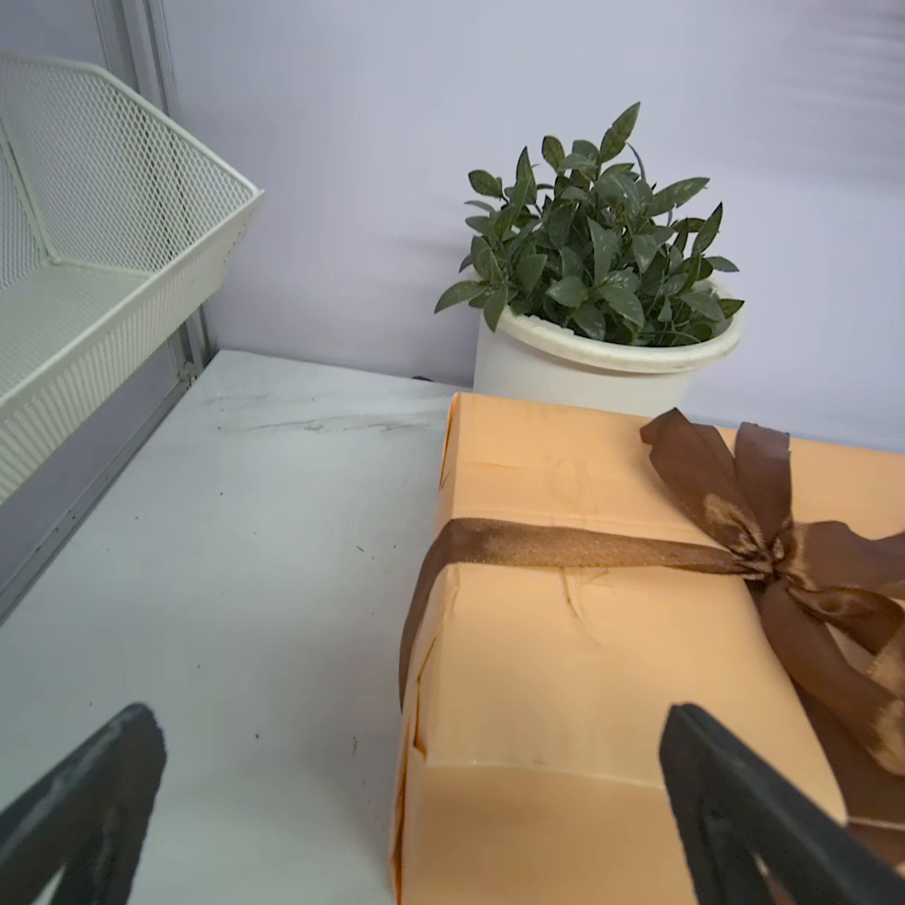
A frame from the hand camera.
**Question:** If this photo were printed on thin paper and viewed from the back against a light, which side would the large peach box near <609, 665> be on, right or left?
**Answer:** left

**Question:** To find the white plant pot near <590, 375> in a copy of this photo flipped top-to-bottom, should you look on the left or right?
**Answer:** right

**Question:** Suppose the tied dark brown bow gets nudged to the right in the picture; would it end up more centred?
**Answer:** no

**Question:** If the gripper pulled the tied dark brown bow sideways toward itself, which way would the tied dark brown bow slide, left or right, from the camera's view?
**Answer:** left

